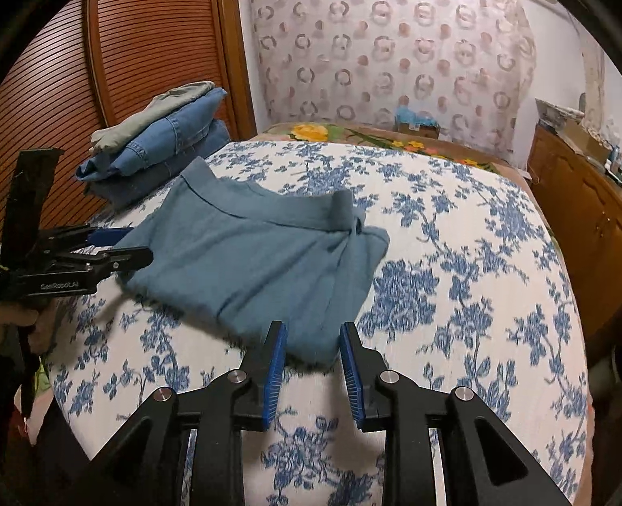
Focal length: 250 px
Point to a patterned curtain, then give the depth in cm.

(396,58), 154 cm

Could you estimate how far point (491,336) is from the camera in cm? Roughly is fine.

14 cm

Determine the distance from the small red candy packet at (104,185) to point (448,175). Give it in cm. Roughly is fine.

The camera can't see the small red candy packet from here.

